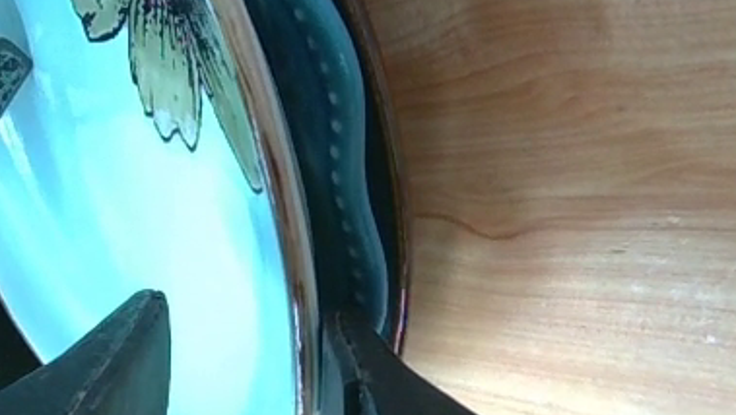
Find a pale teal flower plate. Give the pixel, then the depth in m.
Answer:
(103,138), 0.213 m

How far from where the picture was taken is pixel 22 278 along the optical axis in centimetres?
26.3

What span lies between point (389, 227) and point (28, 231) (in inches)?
6.31

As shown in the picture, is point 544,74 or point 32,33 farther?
point 32,33

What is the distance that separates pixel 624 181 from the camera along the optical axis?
0.147 metres

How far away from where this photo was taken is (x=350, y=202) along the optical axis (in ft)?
0.467

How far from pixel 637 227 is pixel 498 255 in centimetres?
3.2

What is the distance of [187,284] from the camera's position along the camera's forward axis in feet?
0.669

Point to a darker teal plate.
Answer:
(317, 82)

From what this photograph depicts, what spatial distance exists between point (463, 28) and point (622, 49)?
0.100 ft

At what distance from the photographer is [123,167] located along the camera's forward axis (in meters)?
0.210

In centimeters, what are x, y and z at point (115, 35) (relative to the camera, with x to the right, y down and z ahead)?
(-5.8, -3.9, 18.5)

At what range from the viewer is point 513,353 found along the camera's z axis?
0.181 m

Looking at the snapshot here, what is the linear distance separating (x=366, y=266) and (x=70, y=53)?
0.357ft

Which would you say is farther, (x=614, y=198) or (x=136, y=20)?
(x=136, y=20)

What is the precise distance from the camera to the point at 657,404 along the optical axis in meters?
0.161

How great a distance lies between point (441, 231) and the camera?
18.0cm

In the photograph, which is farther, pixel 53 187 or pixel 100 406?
pixel 53 187

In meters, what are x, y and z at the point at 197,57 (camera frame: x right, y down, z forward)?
(-0.033, -0.029, 0.159)
